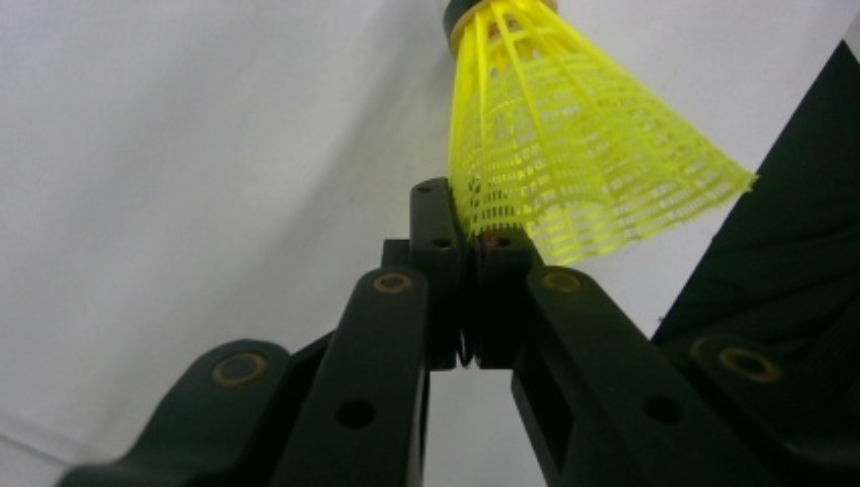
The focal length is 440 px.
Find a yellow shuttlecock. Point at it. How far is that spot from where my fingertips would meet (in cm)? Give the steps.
Where the fingertips would meet: pixel (449, 224), depth ~ 10.8 cm
Yellow shuttlecock: pixel (583, 167), depth ~ 9.6 cm
Forward = object depth - fingertip depth = 9.6 - 10.8 = -1.2 cm
Right of the fingertips ~ 2.9 cm
Down from the fingertips ~ -1.2 cm
Total distance = sqrt(forward**2 + right**2 + down**2) = sqrt((-1.2)**2 + 2.9**2 + (-1.2)**2) = 3.4 cm
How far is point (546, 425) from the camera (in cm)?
7.6
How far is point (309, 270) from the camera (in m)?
0.13
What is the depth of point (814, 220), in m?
0.23
